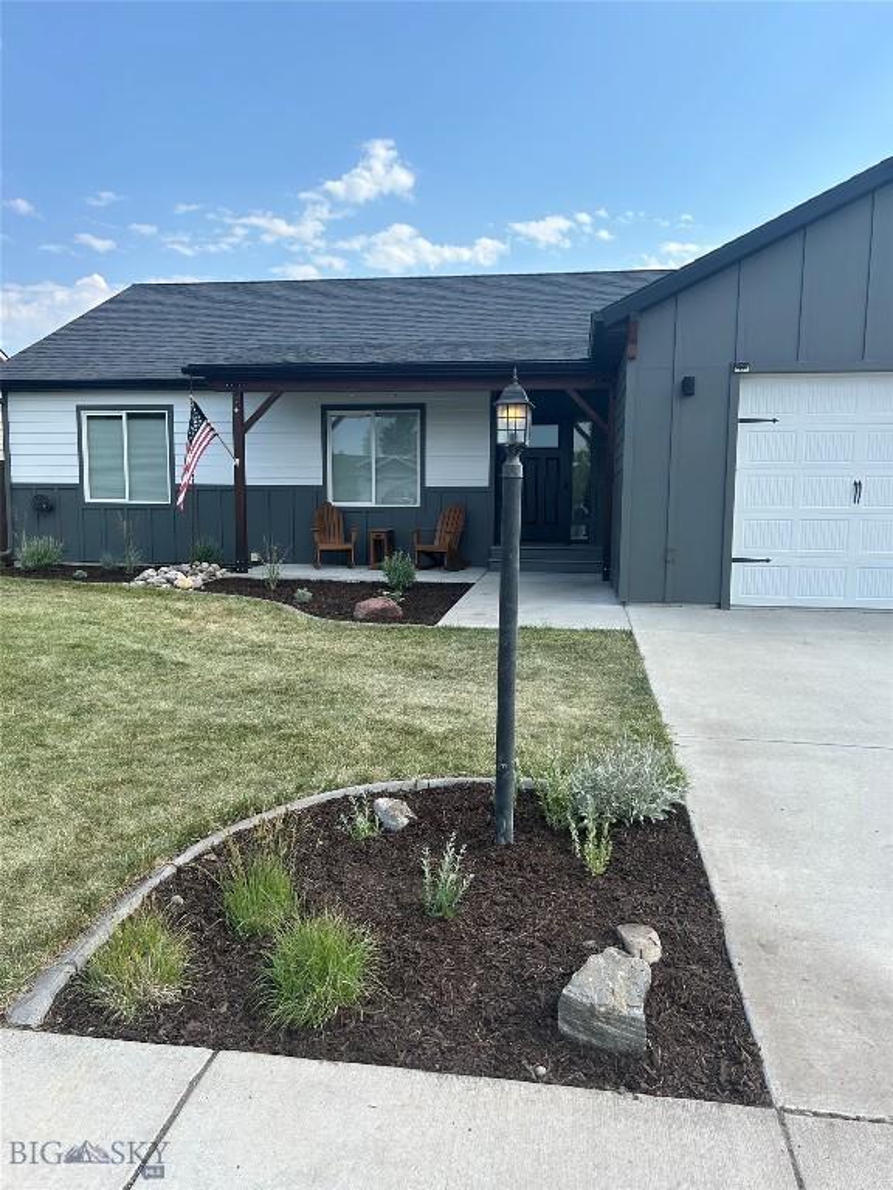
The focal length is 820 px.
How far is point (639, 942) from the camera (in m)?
2.22
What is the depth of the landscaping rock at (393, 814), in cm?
302.5
